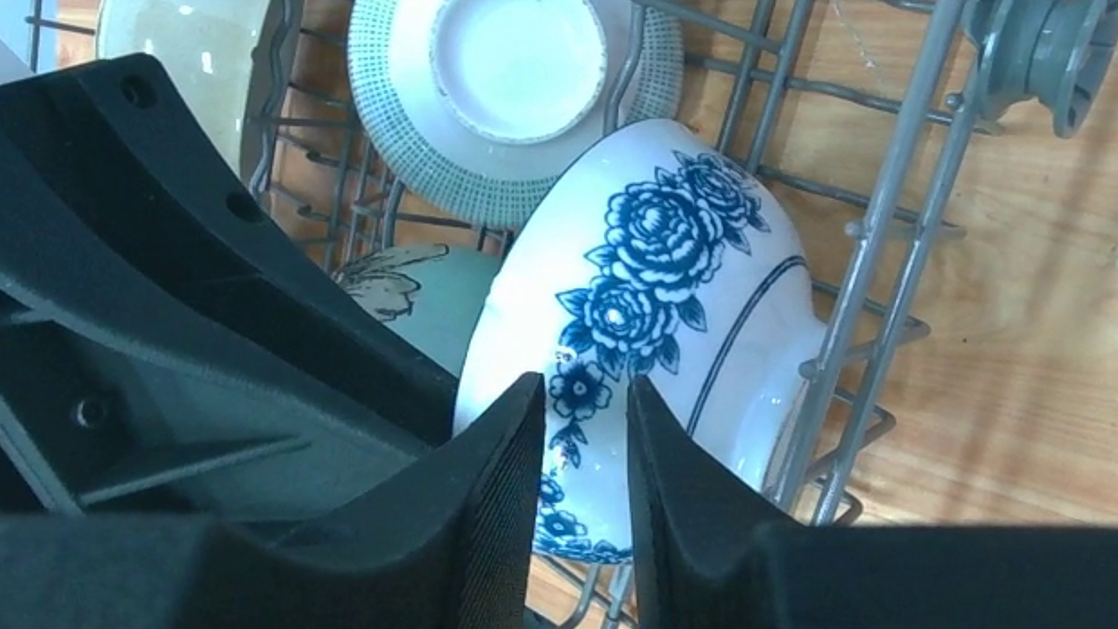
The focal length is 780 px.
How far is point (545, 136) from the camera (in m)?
0.211
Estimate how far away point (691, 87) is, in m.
0.271
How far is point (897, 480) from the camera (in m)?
0.236
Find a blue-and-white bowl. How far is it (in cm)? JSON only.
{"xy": [651, 283], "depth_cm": 15.0}
